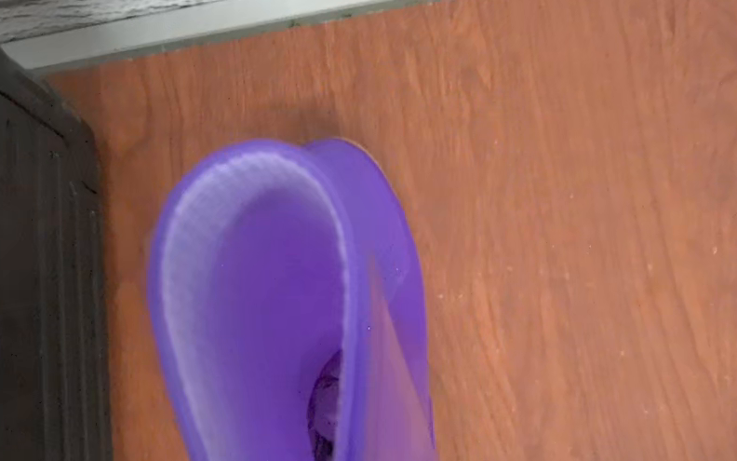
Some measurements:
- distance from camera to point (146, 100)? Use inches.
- It's roughly 15.6 in from the lens.
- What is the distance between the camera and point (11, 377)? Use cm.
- It's roughly 25.8 cm from the lens.
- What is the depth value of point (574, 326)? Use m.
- It's roughly 0.345 m from the lens.
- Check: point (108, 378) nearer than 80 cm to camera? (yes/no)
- yes
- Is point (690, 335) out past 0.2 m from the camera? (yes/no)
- yes
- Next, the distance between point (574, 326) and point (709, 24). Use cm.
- Around 18.4 cm.
